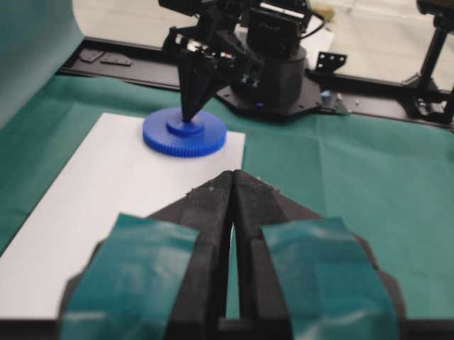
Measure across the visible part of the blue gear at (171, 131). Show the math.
True size ≈ 11.3 cm
Endpoints: (143, 128), (224, 137)
Size in pixels = √((224 - 143)² + (137 - 128)²) = 81 px
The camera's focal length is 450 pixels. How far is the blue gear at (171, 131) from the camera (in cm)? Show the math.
Depth = focal length × true size / size in pixels = 450 × 11.3 / 81 = 62.8 cm
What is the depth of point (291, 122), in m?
0.720
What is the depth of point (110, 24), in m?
2.936
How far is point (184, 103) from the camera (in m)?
0.607
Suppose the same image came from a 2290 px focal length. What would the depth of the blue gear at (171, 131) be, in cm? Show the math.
Depth = focal length × true size / size in pixels = 2290 × 11.3 / 81 = 319.5 cm
